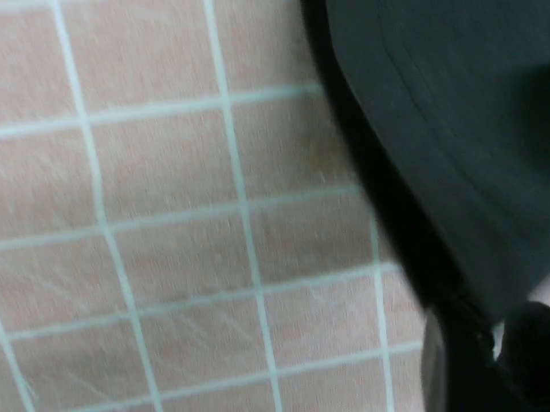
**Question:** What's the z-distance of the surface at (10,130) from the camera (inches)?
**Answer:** about 6.9in

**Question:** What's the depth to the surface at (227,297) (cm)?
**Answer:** about 20.1cm

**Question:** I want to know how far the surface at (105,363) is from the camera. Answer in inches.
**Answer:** about 8.0in

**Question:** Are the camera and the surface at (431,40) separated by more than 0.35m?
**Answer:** no

